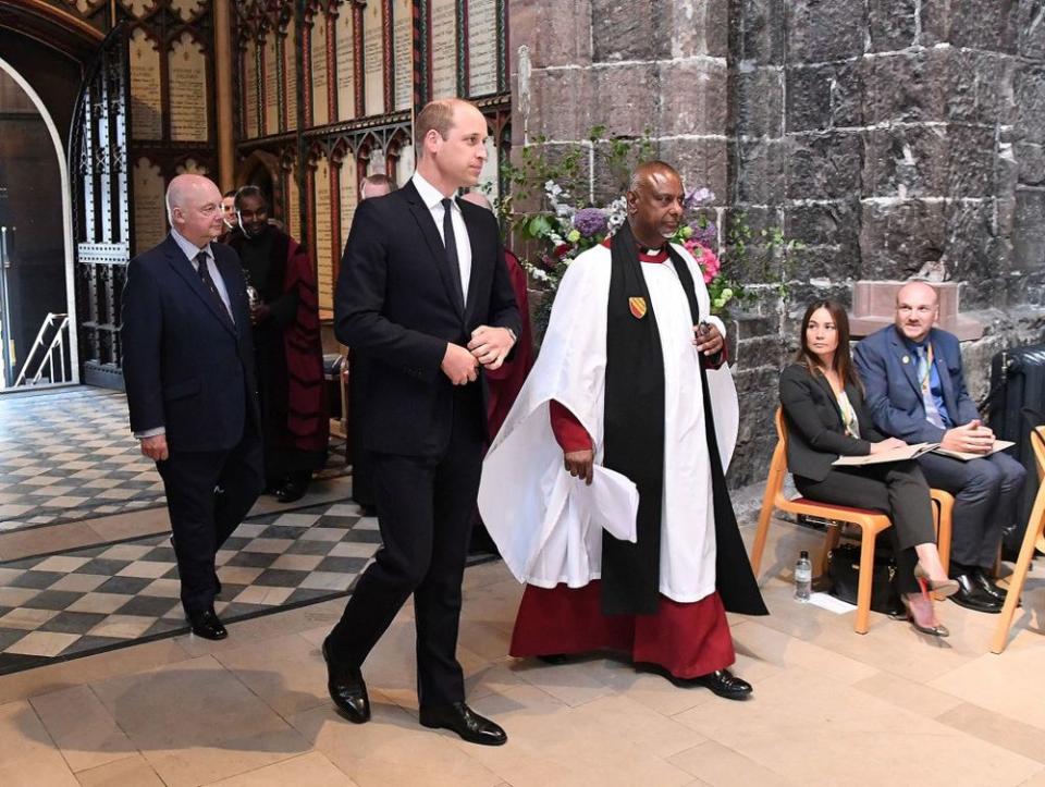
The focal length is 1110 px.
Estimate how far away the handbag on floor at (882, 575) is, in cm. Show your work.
Endpoints: (826, 577), (897, 577)
Physical size ≈ 26.6 cm
Size in pixels = 897 - 826 = 71 px
Depth = focal length * physical size / size in pixels = 1110 * 26.6 / 71 = 415.9 cm
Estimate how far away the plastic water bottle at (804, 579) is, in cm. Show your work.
Endpoints: (803, 550), (803, 601)
Physical size ≈ 19.0 cm
Size in pixels = 601 - 550 = 51 px
Depth = focal length * physical size / size in pixels = 1110 * 19.0 / 51 = 413.5 cm
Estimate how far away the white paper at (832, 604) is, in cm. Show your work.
Endpoints: (810, 594), (852, 611)
Physical size ≈ 17.1 cm
Size in pixels = sqrt((852 - 810)^2 + (611 - 594)^2) = 45 px
Depth = focal length * physical size / size in pixels = 1110 * 17.1 / 45 = 421.8 cm
